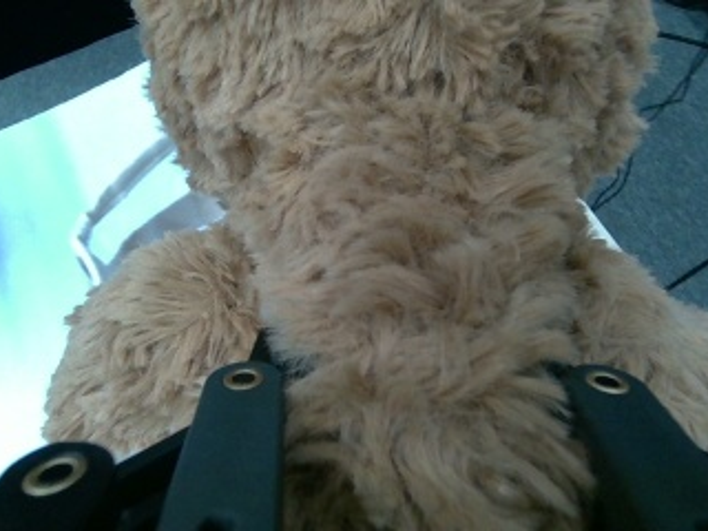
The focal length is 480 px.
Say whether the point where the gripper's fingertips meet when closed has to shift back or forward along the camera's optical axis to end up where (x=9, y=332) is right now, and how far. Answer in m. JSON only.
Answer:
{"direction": "forward", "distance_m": 0.292}

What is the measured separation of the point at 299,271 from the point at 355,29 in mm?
43

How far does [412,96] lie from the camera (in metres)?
0.085

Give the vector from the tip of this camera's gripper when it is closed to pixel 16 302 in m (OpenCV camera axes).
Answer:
(-0.303, 0.023, 0.300)

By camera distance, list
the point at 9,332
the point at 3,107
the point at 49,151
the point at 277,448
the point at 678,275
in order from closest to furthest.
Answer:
the point at 277,448 → the point at 9,332 → the point at 49,151 → the point at 678,275 → the point at 3,107

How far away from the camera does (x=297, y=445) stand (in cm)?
7.0

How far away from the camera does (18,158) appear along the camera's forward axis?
458 mm

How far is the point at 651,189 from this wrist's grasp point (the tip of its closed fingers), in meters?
1.274

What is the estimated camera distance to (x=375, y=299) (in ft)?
0.261

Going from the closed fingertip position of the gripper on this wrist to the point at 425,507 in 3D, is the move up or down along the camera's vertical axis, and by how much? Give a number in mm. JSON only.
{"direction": "down", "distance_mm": 24}

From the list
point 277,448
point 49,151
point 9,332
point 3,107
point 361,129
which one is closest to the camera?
point 277,448

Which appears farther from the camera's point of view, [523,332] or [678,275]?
[678,275]

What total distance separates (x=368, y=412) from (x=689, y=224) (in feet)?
4.313

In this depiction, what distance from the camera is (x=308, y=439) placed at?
7.1 cm

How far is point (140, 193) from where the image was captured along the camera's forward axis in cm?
44.0

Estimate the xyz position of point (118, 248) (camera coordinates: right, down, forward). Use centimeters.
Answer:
(-21.0, -1.5, 42.4)

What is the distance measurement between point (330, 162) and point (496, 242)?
0.106 feet

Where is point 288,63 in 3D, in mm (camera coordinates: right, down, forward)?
(-12, -37, 87)

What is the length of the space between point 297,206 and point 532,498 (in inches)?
2.32

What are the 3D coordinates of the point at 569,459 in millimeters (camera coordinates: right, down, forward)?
(30, 27, 66)

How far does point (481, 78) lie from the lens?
0.280ft

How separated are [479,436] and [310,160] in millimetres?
54

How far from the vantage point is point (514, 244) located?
84 millimetres

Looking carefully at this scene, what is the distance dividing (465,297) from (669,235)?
126.2cm

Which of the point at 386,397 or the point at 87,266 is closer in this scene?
the point at 386,397

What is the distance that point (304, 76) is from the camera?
86 mm

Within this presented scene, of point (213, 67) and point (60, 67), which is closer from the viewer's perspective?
point (213, 67)
